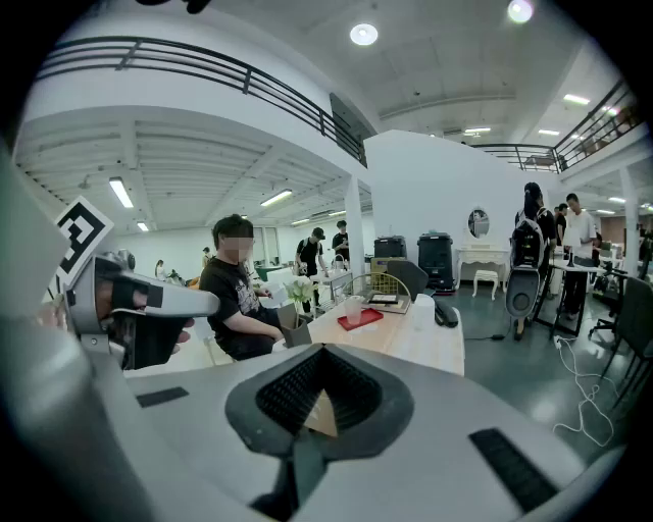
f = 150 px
Camera-to-point at column 425, row 251 range? (in meters)
~2.39 m.
Looking from the camera, how much further away is the point at column 207, row 241 than the point at column 211, row 307? (in meters)
~4.42 m.
What's the range from the camera to the point at column 371, row 146? (in meters)
~3.13 m.
The point at column 466, row 254: more than 5.4 m from the lens or not?
No.
Give me the depth of the point at column 275, row 292. (in meters)
~2.14 m.
depth of the point at column 303, row 178
(in meters)
~3.11 m.
how far is it the point at column 371, row 146 to the point at column 303, row 178
(in meters)
~1.89 m.
